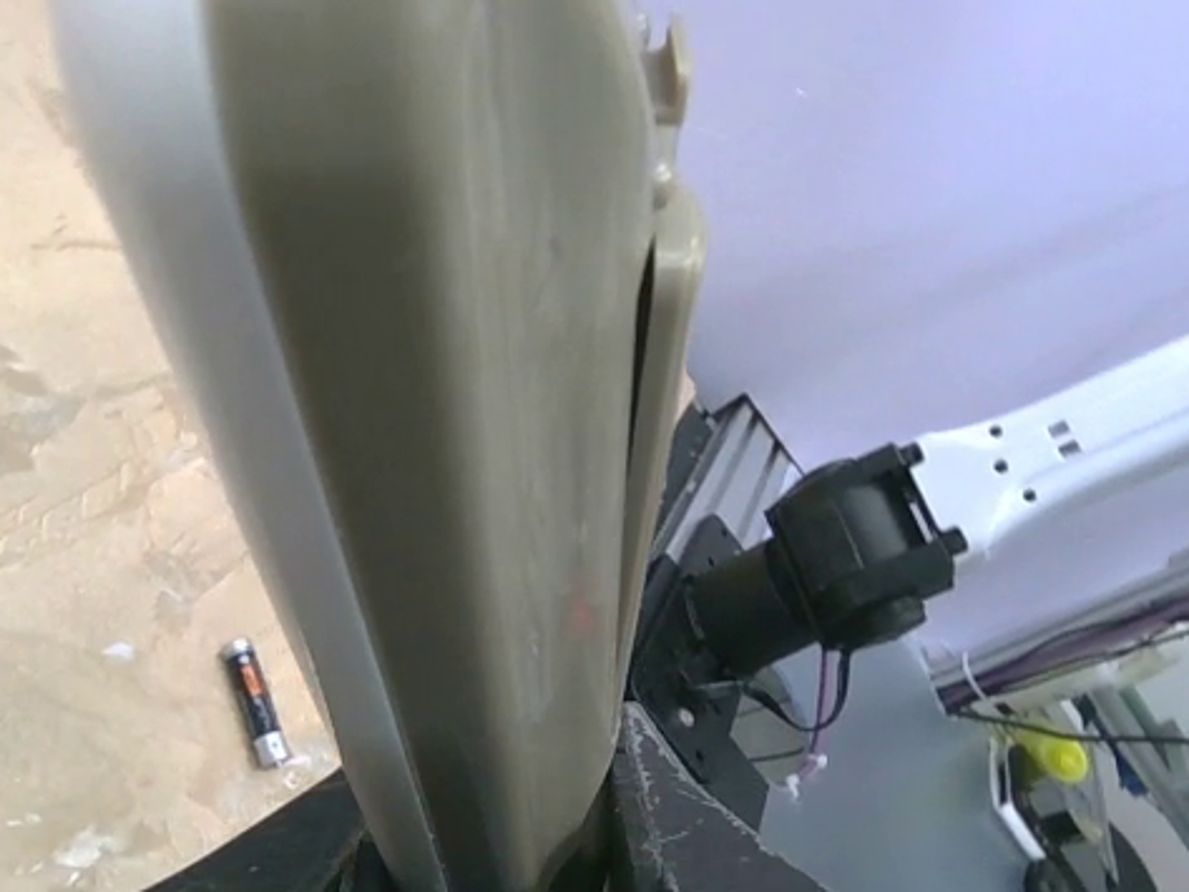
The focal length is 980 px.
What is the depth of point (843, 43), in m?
0.650
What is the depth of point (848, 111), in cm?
66.9
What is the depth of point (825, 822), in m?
0.568
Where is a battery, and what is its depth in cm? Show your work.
Location: (250, 687)
Edge pixels: (234, 643), (277, 766)
Size in the image = √((277 − 234)² + (766 − 643)²) = 130 px
Real size ≈ 4.3 cm
Depth = focal length × real size / size in the image = 980 × 4.3 / 130 = 32.4 cm
